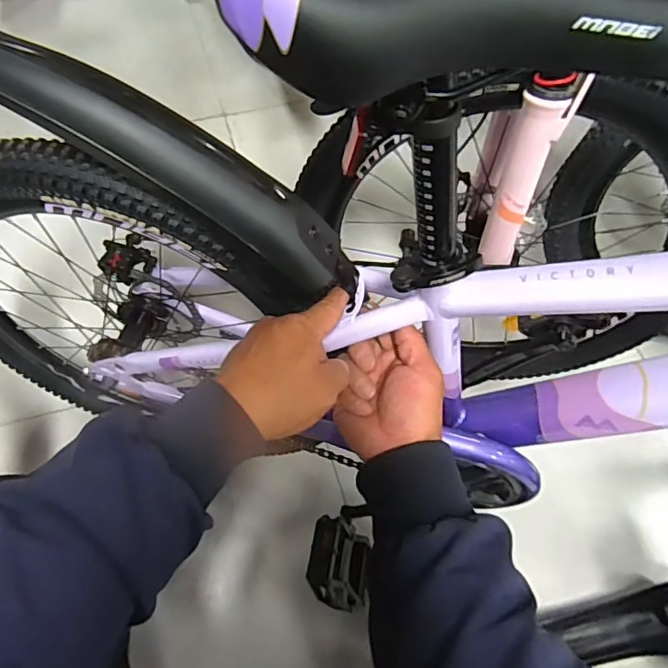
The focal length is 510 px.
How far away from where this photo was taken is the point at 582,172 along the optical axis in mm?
820

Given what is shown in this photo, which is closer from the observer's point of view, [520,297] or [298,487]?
[520,297]

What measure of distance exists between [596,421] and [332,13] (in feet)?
1.468

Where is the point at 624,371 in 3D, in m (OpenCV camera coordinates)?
(0.252, 0.026, 0.508)

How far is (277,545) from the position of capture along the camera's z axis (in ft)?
2.706

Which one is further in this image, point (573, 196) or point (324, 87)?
point (573, 196)

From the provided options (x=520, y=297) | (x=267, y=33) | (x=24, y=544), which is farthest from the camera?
(x=520, y=297)

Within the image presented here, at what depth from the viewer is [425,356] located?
0.457 m

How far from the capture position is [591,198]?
0.841 metres

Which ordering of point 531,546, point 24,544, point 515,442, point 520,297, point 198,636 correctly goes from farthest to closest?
point 531,546 > point 198,636 > point 515,442 > point 520,297 > point 24,544

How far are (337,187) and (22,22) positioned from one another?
1102mm

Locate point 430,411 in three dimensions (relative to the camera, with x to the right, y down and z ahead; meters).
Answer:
(0.073, 0.057, 0.445)

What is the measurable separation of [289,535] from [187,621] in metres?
0.182

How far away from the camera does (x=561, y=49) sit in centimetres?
24.6

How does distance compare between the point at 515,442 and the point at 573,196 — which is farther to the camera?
the point at 573,196

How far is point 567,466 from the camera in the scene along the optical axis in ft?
3.004

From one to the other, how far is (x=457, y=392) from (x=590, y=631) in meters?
0.479

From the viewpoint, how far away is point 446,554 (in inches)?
14.85

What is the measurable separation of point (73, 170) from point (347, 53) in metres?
0.276

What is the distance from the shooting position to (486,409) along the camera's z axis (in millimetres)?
600

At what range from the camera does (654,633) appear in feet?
2.735

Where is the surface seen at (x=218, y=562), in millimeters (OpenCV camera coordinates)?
(-180, 330, 805)

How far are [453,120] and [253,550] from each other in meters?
0.708
